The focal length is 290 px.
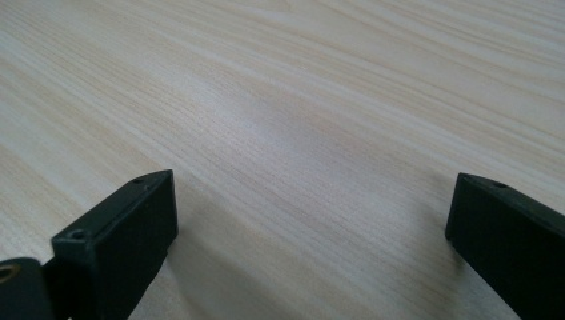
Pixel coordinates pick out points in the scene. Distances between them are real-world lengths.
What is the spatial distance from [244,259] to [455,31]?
0.486 ft

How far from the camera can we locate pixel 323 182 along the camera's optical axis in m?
0.109

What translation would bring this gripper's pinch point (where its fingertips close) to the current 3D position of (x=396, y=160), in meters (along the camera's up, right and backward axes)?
(0.008, 0.036, -0.001)

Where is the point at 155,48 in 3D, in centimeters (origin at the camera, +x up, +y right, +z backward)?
(5.5, -6.2, -14.1)

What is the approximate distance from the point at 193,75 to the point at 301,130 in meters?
0.057

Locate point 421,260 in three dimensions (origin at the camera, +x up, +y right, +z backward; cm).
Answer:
(-3.4, 4.7, -9.7)

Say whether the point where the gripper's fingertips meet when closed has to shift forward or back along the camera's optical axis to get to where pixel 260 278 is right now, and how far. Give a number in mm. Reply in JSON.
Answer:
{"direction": "back", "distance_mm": 17}

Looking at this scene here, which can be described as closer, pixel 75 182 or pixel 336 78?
pixel 75 182

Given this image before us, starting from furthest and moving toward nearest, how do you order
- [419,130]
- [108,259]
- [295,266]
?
1. [419,130]
2. [295,266]
3. [108,259]

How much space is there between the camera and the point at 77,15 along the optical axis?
0.502ft

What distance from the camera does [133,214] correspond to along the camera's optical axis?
60mm

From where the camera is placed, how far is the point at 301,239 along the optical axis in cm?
10.0

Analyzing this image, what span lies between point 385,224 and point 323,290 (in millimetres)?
32

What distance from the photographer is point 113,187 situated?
0.358 ft

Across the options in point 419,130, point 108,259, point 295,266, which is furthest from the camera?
point 419,130

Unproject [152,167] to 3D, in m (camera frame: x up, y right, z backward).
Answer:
(-0.003, -0.050, -0.113)

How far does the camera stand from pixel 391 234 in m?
0.101

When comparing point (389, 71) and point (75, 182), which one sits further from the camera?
point (389, 71)

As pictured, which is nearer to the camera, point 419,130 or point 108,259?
point 108,259

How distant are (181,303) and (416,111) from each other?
0.116m

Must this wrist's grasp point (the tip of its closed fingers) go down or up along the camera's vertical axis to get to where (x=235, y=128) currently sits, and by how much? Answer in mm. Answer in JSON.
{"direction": "up", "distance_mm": 22}

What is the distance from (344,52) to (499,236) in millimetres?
101

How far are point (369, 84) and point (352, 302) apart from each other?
0.294 feet

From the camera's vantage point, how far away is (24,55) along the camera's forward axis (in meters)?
0.140

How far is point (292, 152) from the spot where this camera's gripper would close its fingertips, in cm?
1.3

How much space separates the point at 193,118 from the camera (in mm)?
123

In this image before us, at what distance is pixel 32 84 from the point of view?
132 mm
